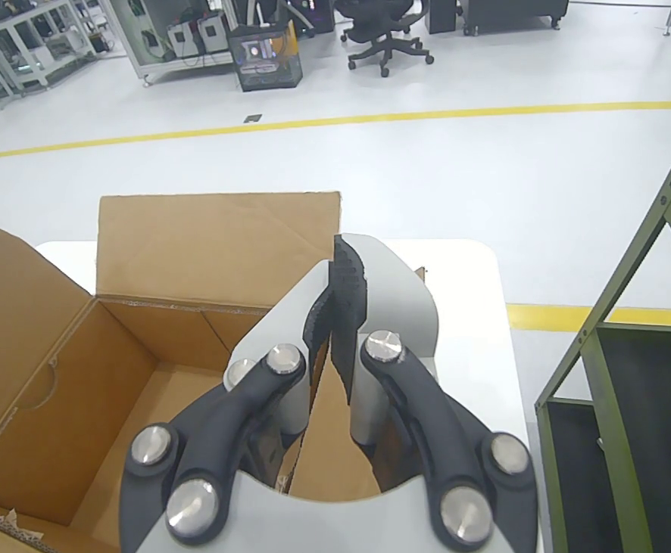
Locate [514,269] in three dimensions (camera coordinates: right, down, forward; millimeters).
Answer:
(645, -24, 1311)

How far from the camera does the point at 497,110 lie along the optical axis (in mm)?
2074

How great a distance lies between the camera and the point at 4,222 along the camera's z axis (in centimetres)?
211.1

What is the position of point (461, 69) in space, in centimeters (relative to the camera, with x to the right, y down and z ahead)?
(89.5, -149.4, 251.4)

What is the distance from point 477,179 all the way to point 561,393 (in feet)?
3.491

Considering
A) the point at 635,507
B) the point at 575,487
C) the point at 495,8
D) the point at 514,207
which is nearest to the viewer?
the point at 635,507

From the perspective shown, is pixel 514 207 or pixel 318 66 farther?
pixel 318 66

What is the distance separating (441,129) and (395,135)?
265 millimetres

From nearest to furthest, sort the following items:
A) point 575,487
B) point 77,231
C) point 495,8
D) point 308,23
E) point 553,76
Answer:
point 575,487 → point 77,231 → point 553,76 → point 495,8 → point 308,23

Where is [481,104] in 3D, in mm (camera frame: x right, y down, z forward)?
(880, -1059, 2149)

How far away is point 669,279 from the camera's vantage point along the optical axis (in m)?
1.178

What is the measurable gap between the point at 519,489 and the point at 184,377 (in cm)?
53.0

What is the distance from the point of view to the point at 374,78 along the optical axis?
103.45 inches

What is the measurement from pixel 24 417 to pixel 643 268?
1.653 metres

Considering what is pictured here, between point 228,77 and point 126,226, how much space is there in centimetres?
328.7

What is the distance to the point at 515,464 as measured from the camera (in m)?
0.068

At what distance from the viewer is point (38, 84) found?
4.012m

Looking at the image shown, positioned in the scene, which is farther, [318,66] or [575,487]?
[318,66]

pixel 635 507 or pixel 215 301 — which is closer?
pixel 215 301

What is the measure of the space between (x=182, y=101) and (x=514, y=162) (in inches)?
102.85

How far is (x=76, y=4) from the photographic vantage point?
4.024 m

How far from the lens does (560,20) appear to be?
9.640 feet

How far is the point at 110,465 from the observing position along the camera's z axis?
0.452m
